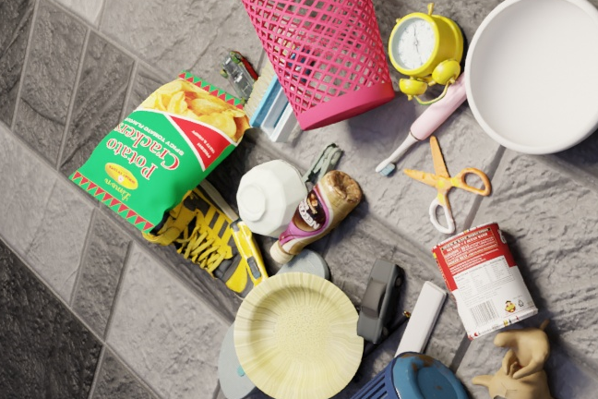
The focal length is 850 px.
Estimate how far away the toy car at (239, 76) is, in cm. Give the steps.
Edges: (225, 56), (252, 91)
Actual size parallel to the image plane ≈ 6.5 cm
Size in the image = sqrt((252 - 225)^2 + (91 - 56)^2) = 44 px
Distance = focal length * actual size / size in the image = 850 * 6.5 / 44 = 125.6 cm
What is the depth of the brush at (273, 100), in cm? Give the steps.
Edges: (262, 64), (297, 136)
Actual size parallel to the image plane ≈ 11.4 cm
Size in the image = sqrt((297 - 262)^2 + (136 - 64)^2) = 80 px
Distance = focal length * actual size / size in the image = 850 * 11.4 / 80 = 121.1 cm
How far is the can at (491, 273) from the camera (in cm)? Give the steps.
Edges: (462, 231), (504, 327)
Actual size parallel to the image plane ≈ 12.4 cm
Size in the image = sqrt((504 - 462)^2 + (327 - 231)^2) = 105 px
Distance = focal length * actual size / size in the image = 850 * 12.4 / 105 = 100.4 cm
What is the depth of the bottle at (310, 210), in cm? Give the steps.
Edges: (353, 178), (274, 260)
Actual size parallel to the image plane ≈ 16.0 cm
Size in the image = sqrt((353 - 274)^2 + (260 - 178)^2) = 114 px
Distance = focal length * actual size / size in the image = 850 * 16.0 / 114 = 119.3 cm
